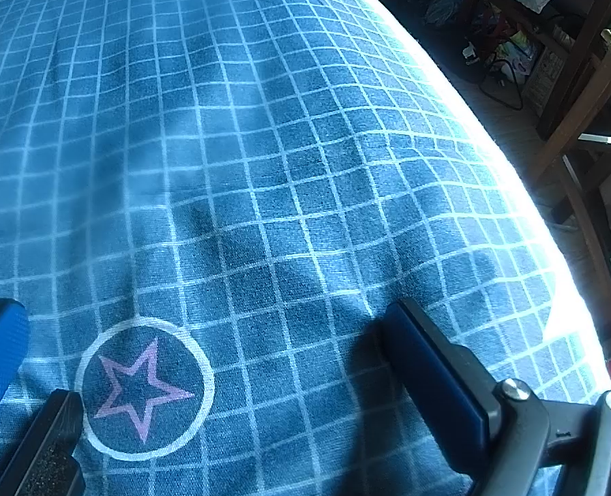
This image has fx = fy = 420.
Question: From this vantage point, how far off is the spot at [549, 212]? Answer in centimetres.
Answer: about 95.5 centimetres

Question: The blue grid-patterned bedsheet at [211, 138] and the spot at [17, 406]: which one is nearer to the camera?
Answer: the spot at [17, 406]

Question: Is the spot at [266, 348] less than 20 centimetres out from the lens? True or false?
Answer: true

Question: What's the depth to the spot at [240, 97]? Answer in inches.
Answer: about 7.4 inches

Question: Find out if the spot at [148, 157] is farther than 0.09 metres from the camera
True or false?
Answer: true

